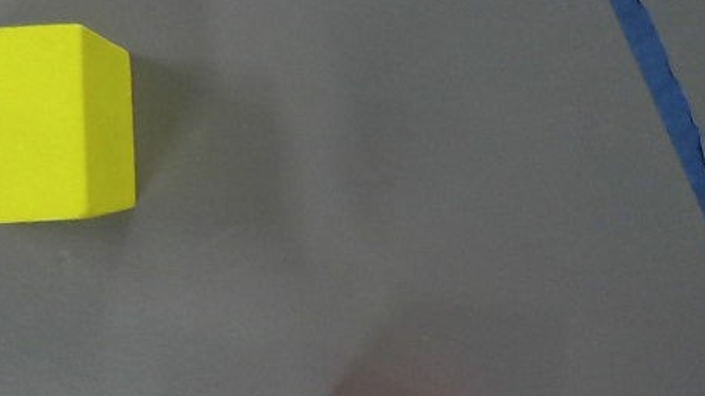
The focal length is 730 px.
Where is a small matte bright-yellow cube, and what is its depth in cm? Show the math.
Pixel: (10, 120)
Opposite edges: (2, 27), (11, 220)
Size in pixels = √((11 − 2)² + (220 − 27)²) = 193 px
True size ≈ 4.8 cm
Distance = focal length × true size ÷ size in pixels = 730 × 4.8 ÷ 193 = 18.2 cm
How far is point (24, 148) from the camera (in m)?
0.181
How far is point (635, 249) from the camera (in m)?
0.232
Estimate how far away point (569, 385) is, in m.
0.231
